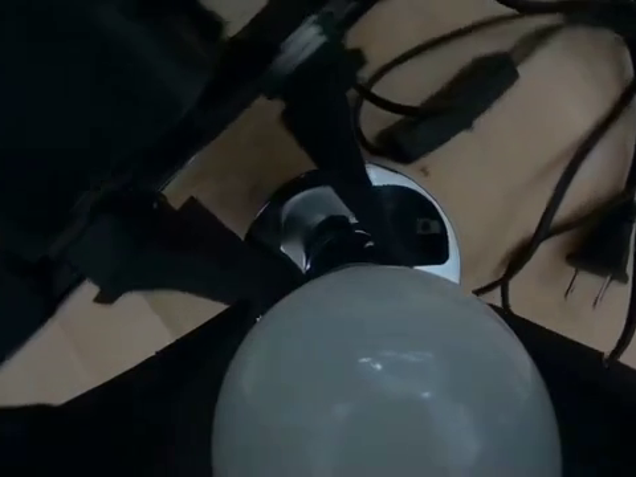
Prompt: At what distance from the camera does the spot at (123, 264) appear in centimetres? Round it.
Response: It's about 12cm away.

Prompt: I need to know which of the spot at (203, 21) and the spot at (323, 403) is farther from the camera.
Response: The spot at (203, 21) is more distant.

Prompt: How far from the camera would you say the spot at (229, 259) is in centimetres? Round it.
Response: Estimated at 14cm.

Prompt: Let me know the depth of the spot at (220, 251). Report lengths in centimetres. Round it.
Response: 14cm or so.

